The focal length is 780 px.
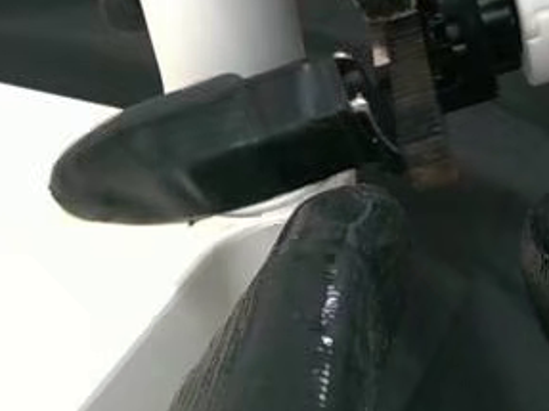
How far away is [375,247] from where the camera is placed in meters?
0.08

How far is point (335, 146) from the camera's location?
0.15 meters

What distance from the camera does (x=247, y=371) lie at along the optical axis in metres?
0.06

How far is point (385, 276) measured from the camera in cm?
8.6

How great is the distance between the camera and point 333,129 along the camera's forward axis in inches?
5.87

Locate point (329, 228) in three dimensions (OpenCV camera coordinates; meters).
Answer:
(0.006, 0.002, 0.082)

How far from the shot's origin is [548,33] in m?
0.15

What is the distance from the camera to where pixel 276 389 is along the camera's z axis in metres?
0.06

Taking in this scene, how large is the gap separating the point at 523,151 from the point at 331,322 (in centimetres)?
24.1

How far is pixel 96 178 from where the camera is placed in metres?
0.16

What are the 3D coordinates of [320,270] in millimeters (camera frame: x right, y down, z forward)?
(4, 6, 75)

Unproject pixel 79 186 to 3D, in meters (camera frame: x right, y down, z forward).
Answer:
(-0.037, -0.004, 0.161)

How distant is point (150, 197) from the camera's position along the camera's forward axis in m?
0.15
